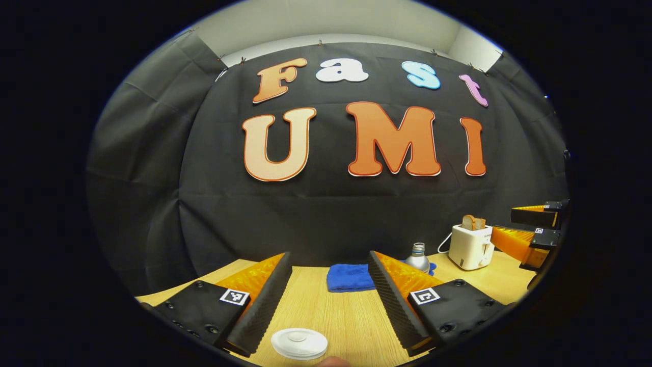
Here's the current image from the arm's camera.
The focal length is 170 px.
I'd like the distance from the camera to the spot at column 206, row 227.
0.557 m
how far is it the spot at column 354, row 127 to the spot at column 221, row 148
0.559 m
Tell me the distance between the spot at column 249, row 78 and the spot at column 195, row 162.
0.543 m
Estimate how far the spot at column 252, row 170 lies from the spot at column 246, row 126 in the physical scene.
0.221 m
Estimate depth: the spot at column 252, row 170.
0.582 m
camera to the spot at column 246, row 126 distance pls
0.582 m
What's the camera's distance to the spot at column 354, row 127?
0.567 m
